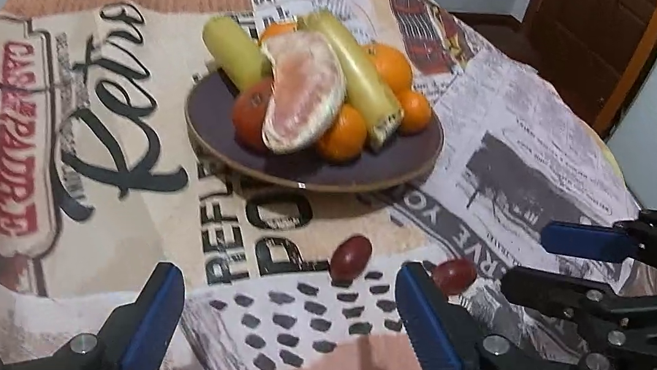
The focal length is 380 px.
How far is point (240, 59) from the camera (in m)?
0.28
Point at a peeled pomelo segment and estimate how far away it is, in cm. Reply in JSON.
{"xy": [305, 98], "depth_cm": 21.1}
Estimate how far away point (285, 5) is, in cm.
41.7
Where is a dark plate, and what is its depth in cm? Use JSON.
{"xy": [340, 171], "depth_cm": 24.2}
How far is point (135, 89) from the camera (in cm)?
30.1
